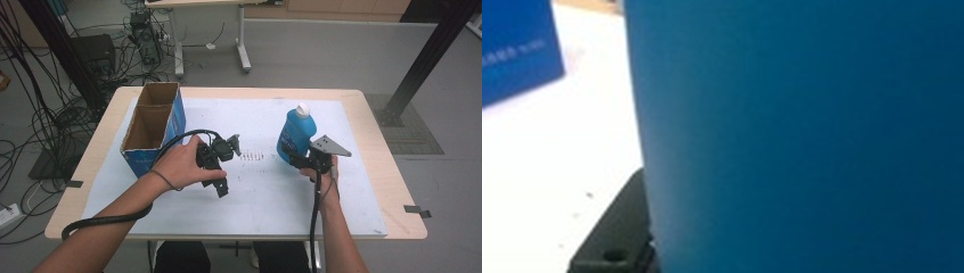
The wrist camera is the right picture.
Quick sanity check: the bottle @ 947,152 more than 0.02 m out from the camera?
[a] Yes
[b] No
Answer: a
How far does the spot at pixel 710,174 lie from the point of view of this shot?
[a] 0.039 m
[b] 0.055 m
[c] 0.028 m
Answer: b
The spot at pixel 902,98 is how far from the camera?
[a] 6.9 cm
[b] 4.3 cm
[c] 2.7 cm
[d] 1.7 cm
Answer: b
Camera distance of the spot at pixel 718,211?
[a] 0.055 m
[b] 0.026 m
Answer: a
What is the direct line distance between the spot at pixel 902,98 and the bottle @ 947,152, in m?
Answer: 0.005 m
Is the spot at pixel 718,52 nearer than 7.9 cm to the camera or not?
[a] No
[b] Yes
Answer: b
